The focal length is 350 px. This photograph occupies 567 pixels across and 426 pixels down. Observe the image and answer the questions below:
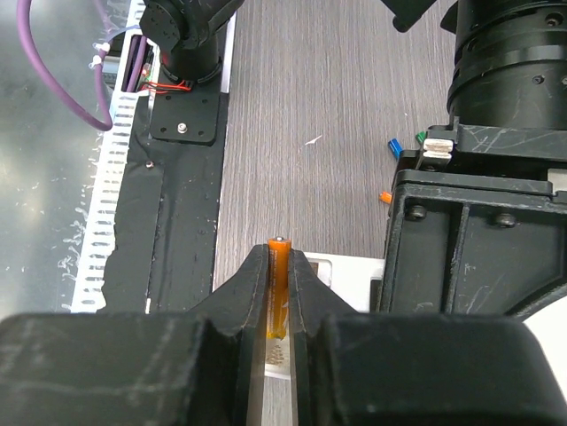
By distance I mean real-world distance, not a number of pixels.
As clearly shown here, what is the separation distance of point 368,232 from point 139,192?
0.245 m

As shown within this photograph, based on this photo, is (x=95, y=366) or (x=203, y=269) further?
(x=203, y=269)

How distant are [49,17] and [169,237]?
304 millimetres

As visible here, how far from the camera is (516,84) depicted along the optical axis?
0.125m

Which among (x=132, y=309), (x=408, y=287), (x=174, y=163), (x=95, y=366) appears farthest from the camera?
(x=174, y=163)

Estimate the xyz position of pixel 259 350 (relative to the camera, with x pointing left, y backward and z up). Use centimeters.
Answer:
(0.7, -9.0, -3.6)

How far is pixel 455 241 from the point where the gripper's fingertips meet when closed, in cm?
6.9

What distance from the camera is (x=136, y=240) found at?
342 mm

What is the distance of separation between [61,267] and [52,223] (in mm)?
45

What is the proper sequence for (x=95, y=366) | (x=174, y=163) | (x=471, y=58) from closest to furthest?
(x=95, y=366) < (x=471, y=58) < (x=174, y=163)

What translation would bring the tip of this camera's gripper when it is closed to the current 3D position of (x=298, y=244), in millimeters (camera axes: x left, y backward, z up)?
(-17, -215, -15)

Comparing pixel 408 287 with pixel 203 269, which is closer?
pixel 408 287

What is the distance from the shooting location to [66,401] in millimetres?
29

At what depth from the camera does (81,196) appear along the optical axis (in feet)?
1.138

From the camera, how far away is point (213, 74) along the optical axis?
0.385 m

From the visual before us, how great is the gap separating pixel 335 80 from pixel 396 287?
1.177 ft

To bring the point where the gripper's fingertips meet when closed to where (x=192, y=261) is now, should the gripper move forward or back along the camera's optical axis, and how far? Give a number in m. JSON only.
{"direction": "forward", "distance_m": 0.195}

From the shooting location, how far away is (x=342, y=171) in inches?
15.47

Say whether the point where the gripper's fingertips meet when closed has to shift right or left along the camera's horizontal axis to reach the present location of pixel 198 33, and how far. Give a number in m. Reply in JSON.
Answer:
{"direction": "left", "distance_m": 0.069}

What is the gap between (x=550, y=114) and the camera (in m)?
0.120

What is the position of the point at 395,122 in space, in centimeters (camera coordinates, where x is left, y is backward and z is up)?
(-13.4, -42.0, 10.9)

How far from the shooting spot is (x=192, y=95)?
38.6cm

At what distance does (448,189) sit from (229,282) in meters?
0.077

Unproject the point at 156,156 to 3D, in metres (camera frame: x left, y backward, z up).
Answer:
(0.136, -0.367, 0.059)

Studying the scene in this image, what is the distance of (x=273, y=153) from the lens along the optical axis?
38.9cm

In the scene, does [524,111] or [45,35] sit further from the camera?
[45,35]

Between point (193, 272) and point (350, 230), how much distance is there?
169mm
